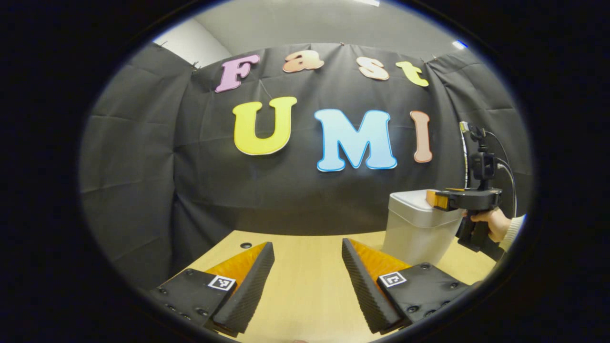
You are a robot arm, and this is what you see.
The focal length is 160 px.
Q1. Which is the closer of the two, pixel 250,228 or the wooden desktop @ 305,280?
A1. The wooden desktop @ 305,280 sits closer.

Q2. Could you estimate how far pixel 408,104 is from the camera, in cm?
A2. Maybe 63.4 centimetres.

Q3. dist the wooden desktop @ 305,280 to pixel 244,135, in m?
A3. It comes to 0.757 metres.

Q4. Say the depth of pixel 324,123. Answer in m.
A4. It's 0.666 metres away.

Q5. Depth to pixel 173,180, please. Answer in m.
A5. It's about 0.749 metres away.

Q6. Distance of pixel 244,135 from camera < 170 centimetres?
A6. Yes

